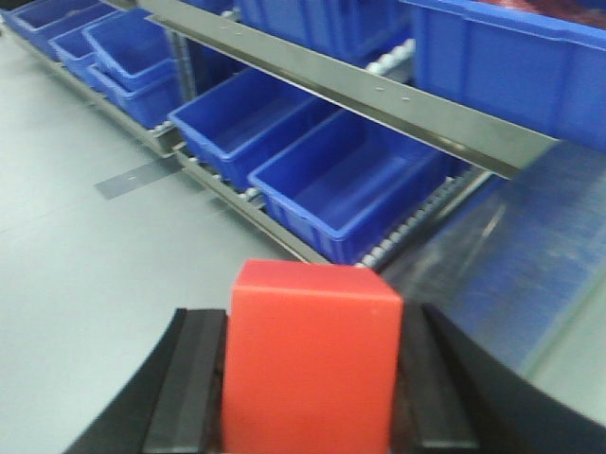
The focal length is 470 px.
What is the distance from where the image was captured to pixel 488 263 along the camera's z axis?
42.2 cm

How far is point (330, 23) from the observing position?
813 mm

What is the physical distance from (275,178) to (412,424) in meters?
1.22

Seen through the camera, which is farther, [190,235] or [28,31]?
[28,31]

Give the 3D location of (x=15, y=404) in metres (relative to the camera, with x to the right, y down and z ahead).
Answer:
(-0.688, 0.468, 1.146)

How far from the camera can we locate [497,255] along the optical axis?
429mm

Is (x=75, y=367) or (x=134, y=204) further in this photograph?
(x=134, y=204)

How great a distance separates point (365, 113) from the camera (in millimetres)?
847

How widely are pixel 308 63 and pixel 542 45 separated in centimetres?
45.7

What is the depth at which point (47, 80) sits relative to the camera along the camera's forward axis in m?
2.59

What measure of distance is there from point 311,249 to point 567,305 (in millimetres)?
853

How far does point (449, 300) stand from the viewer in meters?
0.40

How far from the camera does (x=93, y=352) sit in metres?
1.25

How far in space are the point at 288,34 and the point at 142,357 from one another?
908mm

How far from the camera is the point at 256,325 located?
0.314 feet

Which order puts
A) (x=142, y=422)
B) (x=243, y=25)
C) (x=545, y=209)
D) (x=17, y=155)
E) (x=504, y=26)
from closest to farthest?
(x=142, y=422) → (x=545, y=209) → (x=504, y=26) → (x=243, y=25) → (x=17, y=155)

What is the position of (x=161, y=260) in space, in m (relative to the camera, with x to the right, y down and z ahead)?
(-0.442, 0.156, 1.502)

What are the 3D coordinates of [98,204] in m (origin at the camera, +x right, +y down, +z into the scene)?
(-0.736, -0.026, 1.731)

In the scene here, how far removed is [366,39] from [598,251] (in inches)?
22.43

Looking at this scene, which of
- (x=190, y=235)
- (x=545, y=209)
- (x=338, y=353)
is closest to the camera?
(x=338, y=353)

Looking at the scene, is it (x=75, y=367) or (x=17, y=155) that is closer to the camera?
(x=75, y=367)

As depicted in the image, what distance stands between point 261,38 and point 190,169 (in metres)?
0.72

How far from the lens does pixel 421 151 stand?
1337 millimetres
